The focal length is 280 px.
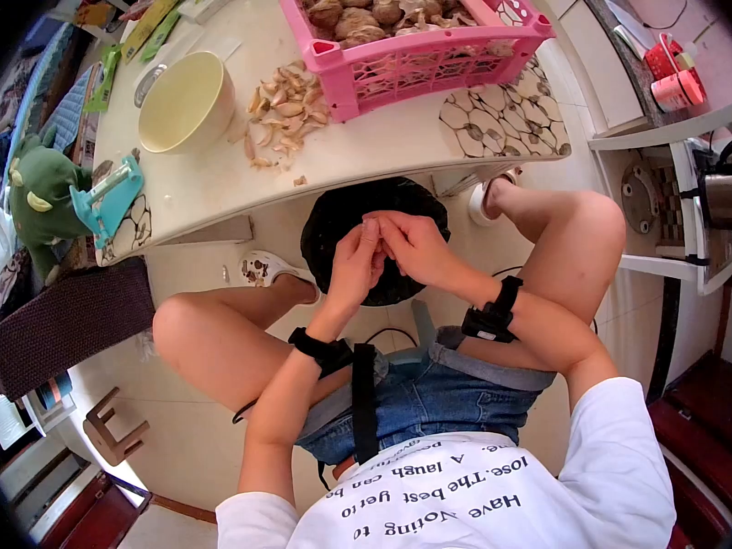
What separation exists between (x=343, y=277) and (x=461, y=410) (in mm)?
232

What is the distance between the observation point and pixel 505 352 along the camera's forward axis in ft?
1.111

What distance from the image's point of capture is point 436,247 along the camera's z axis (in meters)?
0.293

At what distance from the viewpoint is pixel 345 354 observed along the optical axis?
1.209ft

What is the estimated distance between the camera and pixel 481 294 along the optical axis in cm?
29.2

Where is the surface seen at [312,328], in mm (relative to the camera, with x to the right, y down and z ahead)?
(-62, 62, 319)

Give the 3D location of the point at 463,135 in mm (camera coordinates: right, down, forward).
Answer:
(99, -145, 254)

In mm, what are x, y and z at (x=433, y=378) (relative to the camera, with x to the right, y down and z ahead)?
(103, 160, 404)

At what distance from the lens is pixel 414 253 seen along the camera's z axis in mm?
298

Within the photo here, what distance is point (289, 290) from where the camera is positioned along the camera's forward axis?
617 mm

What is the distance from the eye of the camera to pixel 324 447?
0.350m

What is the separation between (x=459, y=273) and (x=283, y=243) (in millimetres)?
615

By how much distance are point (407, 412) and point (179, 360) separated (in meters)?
0.301

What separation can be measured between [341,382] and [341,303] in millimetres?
146

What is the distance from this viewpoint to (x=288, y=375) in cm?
30.3

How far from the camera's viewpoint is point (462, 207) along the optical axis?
0.713 metres
